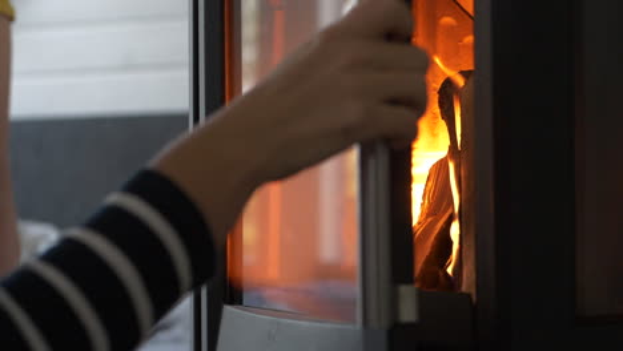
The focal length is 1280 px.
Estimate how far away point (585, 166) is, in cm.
113.1
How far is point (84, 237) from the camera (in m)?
0.83
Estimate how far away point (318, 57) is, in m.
0.87
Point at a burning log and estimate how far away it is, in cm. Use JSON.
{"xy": [442, 205], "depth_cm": 124.5}
